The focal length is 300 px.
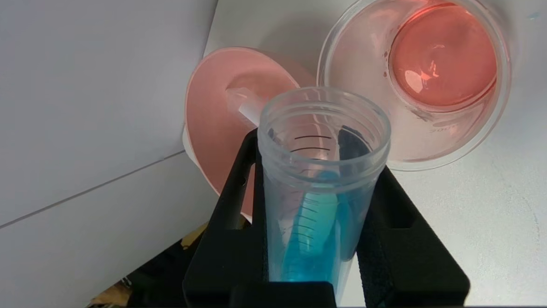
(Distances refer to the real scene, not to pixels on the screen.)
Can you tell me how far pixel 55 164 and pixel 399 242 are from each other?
33.0 cm

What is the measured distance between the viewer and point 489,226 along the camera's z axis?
0.22 meters

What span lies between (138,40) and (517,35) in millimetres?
288

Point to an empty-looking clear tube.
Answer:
(245, 110)

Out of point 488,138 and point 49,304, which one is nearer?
point 488,138

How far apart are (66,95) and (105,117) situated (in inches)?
1.95

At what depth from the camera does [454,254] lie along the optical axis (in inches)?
9.82

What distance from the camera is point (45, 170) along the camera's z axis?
291 mm

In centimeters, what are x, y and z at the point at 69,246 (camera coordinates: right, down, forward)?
(-27.0, 12.3, 40.4)

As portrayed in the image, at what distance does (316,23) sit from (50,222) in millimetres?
357

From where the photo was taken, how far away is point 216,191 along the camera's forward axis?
0.29m

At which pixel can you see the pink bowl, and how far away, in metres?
(214, 115), 0.300 metres

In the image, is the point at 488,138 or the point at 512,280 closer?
the point at 488,138

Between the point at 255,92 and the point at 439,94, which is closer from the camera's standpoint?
the point at 439,94

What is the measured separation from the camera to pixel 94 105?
0.929ft

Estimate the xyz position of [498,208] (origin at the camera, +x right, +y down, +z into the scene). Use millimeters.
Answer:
(165, 40, 216)

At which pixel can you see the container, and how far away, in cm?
(358, 65), 24.2 cm

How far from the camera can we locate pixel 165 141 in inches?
16.00

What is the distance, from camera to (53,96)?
0.25 meters

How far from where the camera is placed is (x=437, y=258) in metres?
0.07
